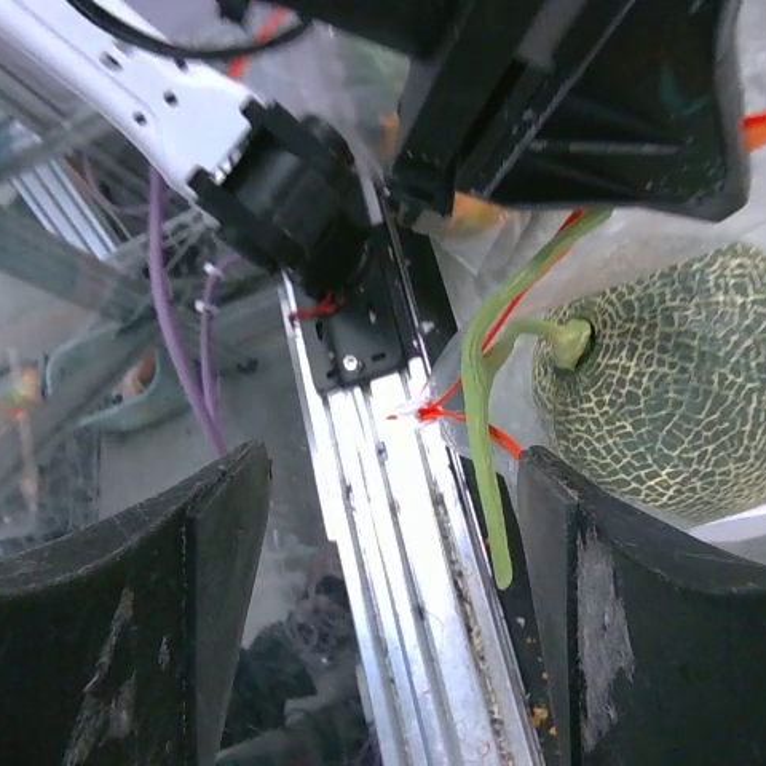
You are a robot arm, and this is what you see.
Along the gripper's pointing direction, the netted melon located at (701, 390) lies ahead of the fingertips by 4.9 centimetres.
Taken left-right from the claw, the netted melon located at (701, 390) is located 9.8 centimetres right.
